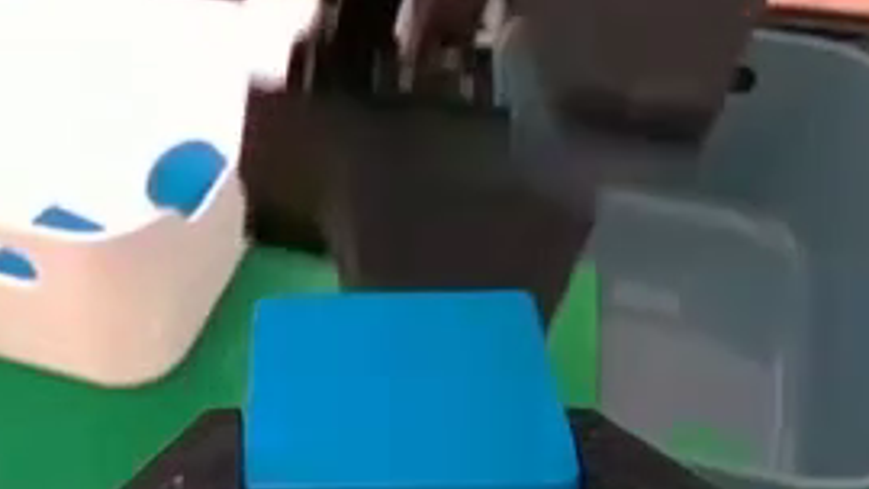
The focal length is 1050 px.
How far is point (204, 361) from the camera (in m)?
0.384
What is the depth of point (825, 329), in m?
0.354
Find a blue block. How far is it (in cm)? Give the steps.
Pixel: (410, 464)
Endpoints: (246, 485), (577, 485)
Apparent size = 577 − 246 = 331 px
Real size ≈ 2.9 cm
Depth = focal length × real size / apparent size = 1050 × 2.9 / 331 = 9.2 cm
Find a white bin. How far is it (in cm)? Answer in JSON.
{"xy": [17, 162], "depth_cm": 44.1}
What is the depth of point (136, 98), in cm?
47.3
